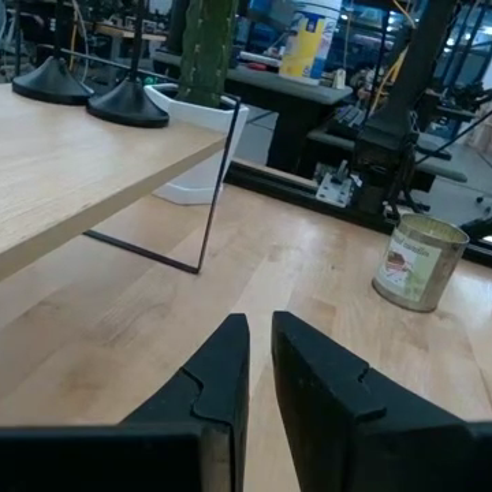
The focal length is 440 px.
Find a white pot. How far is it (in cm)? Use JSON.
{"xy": [189, 190], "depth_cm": 61.9}
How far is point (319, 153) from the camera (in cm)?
106.0
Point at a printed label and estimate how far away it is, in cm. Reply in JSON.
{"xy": [405, 272], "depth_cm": 48.1}
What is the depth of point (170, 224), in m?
0.556
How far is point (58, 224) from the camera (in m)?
0.180
